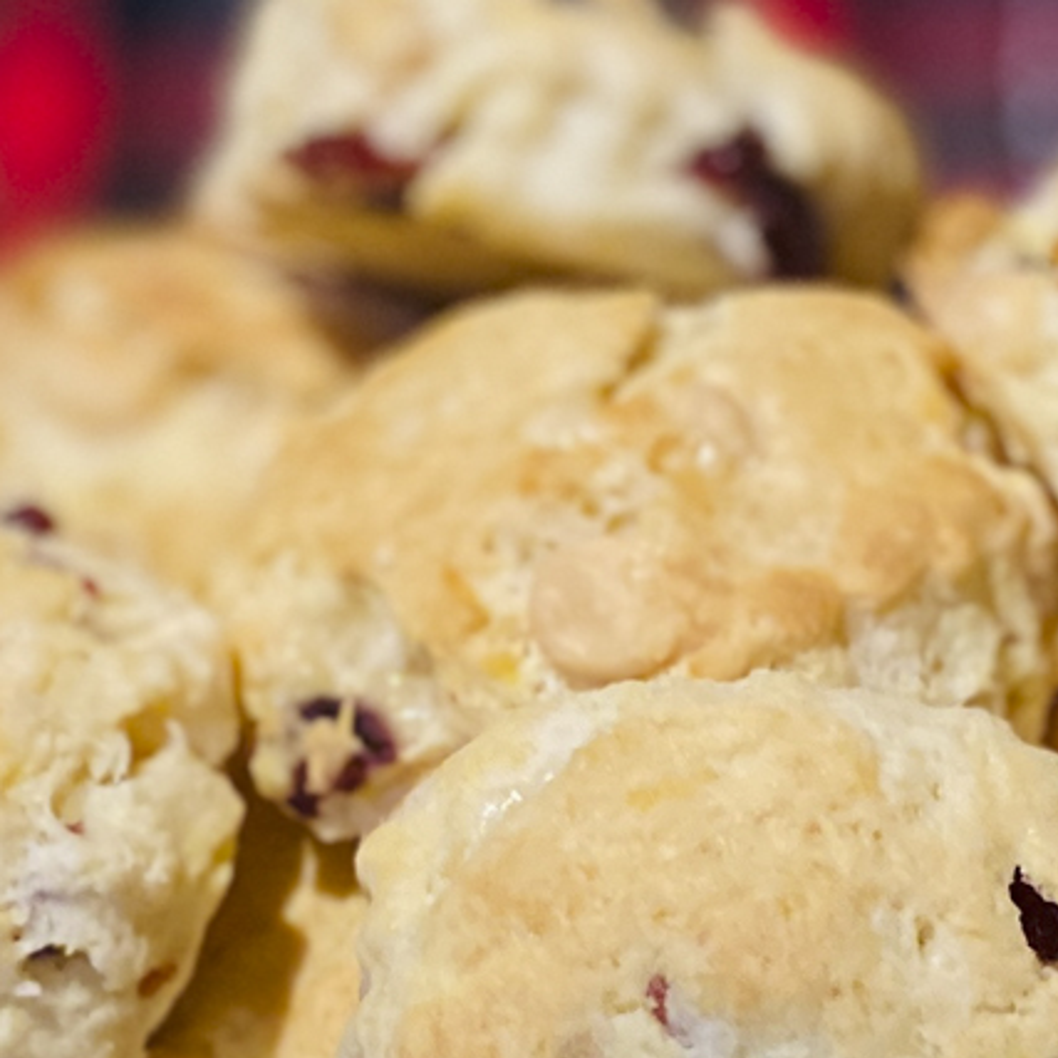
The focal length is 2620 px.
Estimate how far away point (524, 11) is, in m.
0.27
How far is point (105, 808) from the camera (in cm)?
20.5
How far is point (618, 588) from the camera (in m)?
0.21
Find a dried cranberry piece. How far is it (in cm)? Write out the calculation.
Pixel: (766, 204)
Opposite edges: (719, 142), (821, 276)
Size in pixels = √((821 - 719)² + (276 - 142)²) = 168 px
True size ≈ 1.7 cm
Depth = focal length × true size / size in pixels = 2620 × 1.7 / 168 = 26.5 cm
